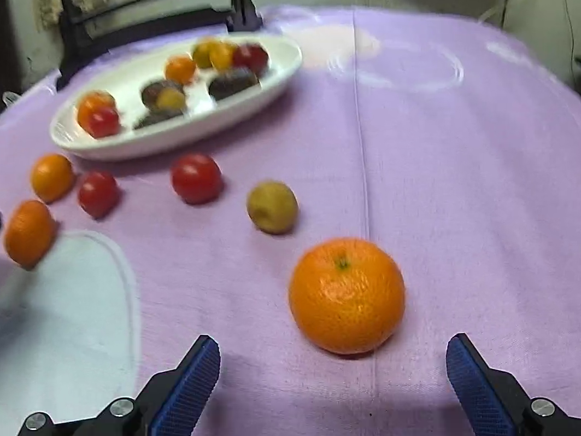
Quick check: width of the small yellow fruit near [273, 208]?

2.6 centimetres.

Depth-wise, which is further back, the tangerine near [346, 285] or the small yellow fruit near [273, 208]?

The small yellow fruit.

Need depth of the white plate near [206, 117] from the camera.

19.8 centimetres.

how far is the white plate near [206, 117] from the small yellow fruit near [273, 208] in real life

9.3 centimetres.

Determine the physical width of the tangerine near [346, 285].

4.3 centimetres.

